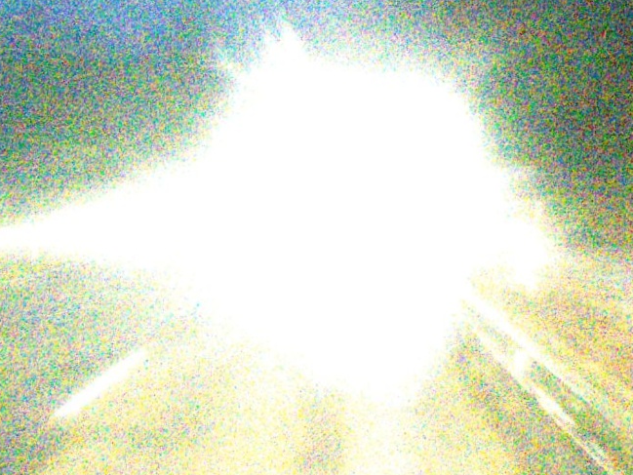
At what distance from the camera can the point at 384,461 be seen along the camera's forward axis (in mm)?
9163

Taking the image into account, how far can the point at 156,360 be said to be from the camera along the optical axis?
47.6ft

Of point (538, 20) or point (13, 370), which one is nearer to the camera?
point (13, 370)

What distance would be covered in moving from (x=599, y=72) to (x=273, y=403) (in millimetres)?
33921

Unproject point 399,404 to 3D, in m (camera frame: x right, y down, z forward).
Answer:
(0.63, 1.19, 11.83)

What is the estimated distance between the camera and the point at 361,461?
925 centimetres

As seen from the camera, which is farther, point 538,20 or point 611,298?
point 538,20

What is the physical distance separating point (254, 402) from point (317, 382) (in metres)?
1.35

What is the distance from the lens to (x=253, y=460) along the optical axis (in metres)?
9.34

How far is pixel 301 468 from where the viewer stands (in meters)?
9.07

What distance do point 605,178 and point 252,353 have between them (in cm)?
2755

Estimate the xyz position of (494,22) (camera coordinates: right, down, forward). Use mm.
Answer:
(6016, -6931, 53005)

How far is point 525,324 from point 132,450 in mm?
8579

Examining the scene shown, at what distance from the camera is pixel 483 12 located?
53224mm

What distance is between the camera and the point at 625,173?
37.2 m

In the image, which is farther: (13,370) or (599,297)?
(599,297)

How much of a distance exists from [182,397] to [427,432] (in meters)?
2.49

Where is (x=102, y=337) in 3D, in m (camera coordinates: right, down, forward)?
(-2.27, 1.02, 16.89)

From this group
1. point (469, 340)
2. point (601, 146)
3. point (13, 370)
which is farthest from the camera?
point (601, 146)

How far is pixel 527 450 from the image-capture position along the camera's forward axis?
979 centimetres

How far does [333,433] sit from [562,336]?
5.38m

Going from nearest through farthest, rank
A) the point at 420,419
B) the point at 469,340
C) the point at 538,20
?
1. the point at 420,419
2. the point at 469,340
3. the point at 538,20

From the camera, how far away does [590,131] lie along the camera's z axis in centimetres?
4198
